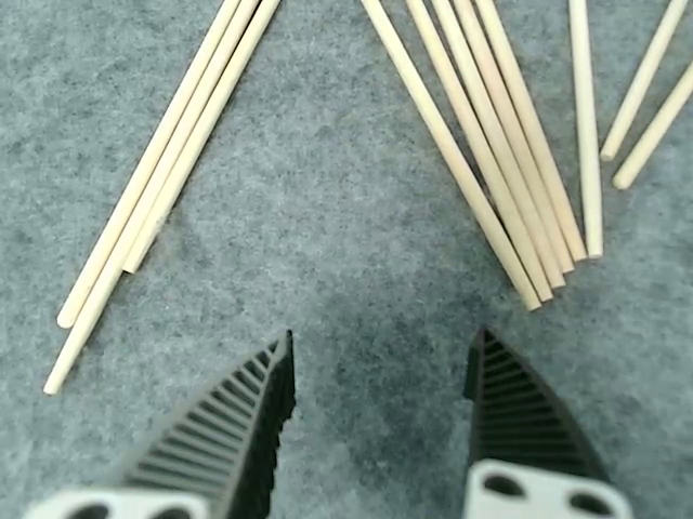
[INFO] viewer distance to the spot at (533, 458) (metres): 0.076
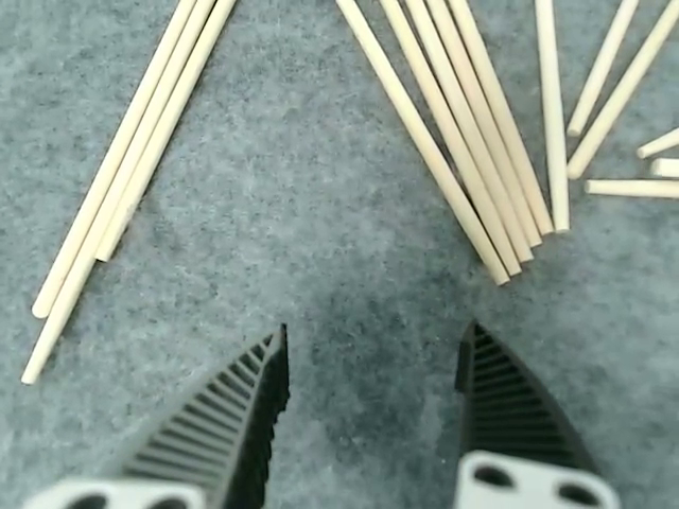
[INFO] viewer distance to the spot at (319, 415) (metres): 0.144
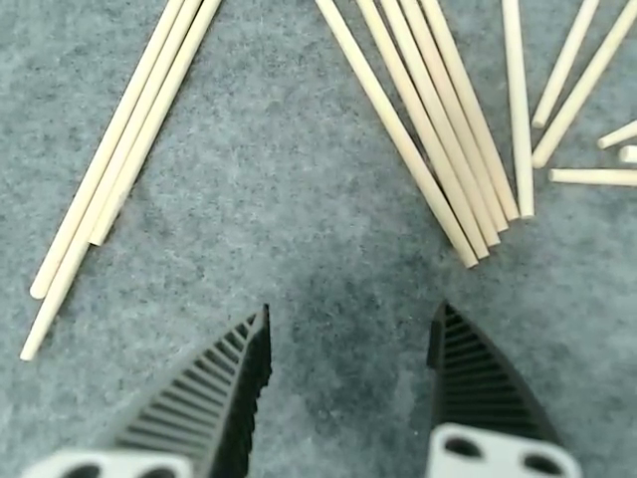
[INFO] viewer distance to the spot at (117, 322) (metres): 0.152
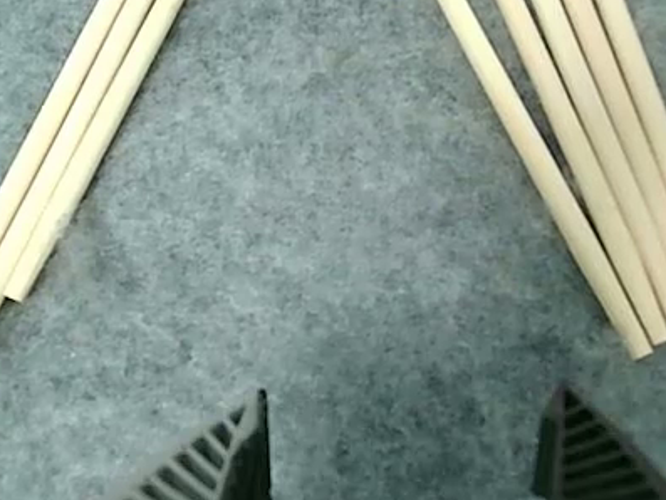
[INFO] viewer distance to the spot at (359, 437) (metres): 0.148
